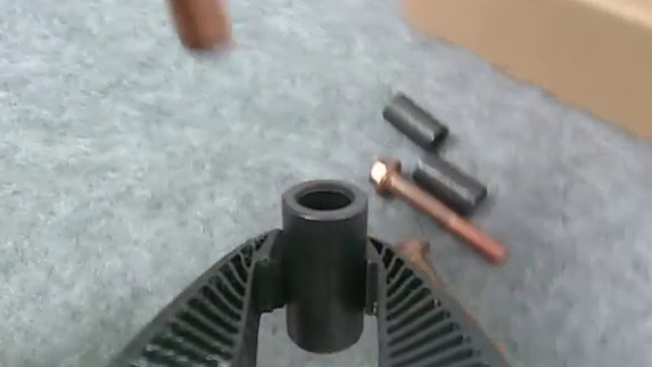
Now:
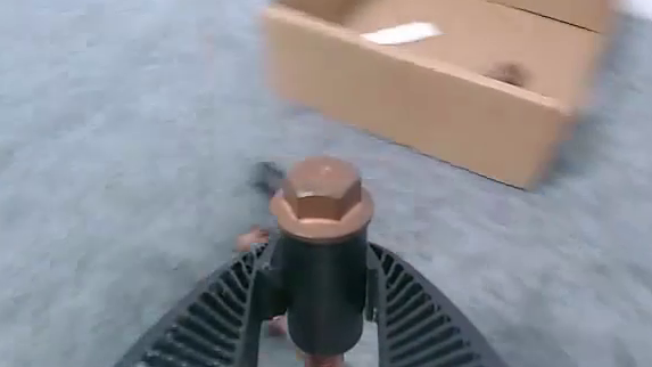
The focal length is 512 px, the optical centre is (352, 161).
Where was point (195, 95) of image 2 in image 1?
[323, 16]
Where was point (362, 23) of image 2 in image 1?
out of view
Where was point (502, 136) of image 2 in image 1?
out of view
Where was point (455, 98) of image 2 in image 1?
[624, 42]
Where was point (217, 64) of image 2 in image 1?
out of view
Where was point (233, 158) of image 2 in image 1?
[359, 87]
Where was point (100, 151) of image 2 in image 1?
[231, 66]
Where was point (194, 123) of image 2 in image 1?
[321, 46]
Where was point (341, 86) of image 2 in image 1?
[485, 18]
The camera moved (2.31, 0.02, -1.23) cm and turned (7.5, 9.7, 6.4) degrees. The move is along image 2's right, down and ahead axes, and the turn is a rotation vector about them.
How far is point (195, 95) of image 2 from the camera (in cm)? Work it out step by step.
In image 1: (323, 16)
Lens distortion: small
With the camera's turn undone = (323, 16) rotated by (-7.5, -9.7, -6.4) degrees = (224, 92)
Shift in x = 224 - 195 = 29 px
Pixels from centre = 224 - 352 = -128 px
Depth = (focal length × move right - pixels from centre × move ahead) / shift = (512 × 2.31 - (-128) × (-1.23)) / 29 = (1182.72 - 157.44) / 29 = 1025.28 / 29 = 35.4 cm
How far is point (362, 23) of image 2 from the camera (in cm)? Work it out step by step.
In image 1: out of view, so can't triangulate
Depth by eye ≈ 40.8 cm
